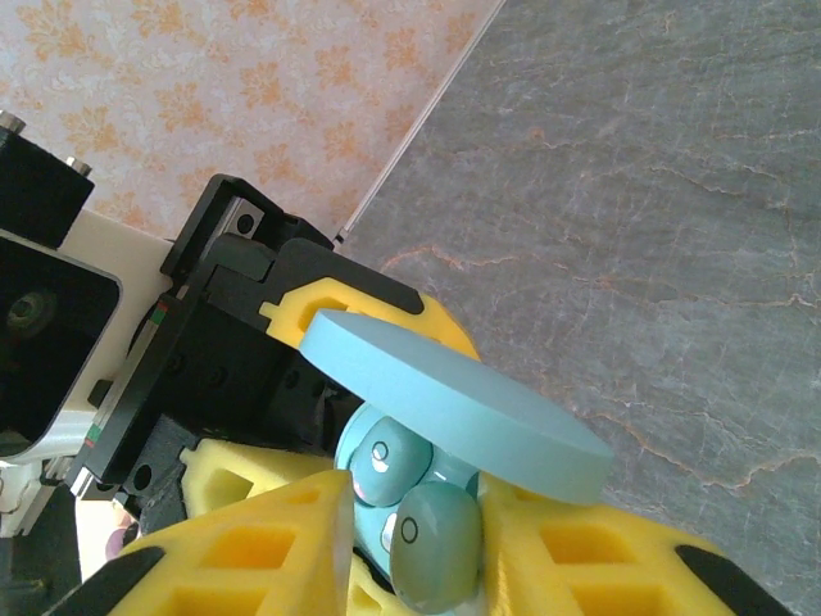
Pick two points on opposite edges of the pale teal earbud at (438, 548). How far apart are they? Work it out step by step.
Physical size ≈ 1.5 cm
Opposite edges: (392, 545), (480, 551)
Size in pixels = √((480 - 392)² + (551 - 545)²) = 88 px
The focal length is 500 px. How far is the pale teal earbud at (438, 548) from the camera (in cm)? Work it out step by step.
Depth = focal length × physical size / size in pixels = 500 × 1.5 / 88 = 8.5 cm
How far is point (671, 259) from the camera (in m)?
0.367
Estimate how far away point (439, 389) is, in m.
0.070
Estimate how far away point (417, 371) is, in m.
0.072
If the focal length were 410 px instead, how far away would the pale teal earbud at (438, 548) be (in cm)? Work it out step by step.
Depth = focal length × physical size / size in pixels = 410 × 1.5 / 88 = 7.0 cm
